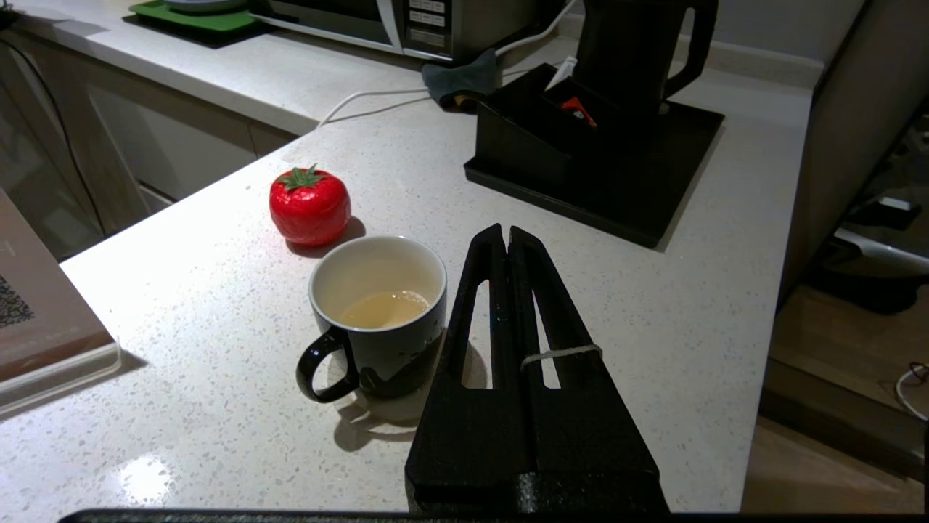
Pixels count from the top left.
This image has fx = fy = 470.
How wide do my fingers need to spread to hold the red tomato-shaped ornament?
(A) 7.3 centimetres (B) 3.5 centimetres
A

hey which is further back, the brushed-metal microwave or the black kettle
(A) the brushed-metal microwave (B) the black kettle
A

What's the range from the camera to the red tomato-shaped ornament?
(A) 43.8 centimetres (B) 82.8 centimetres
A

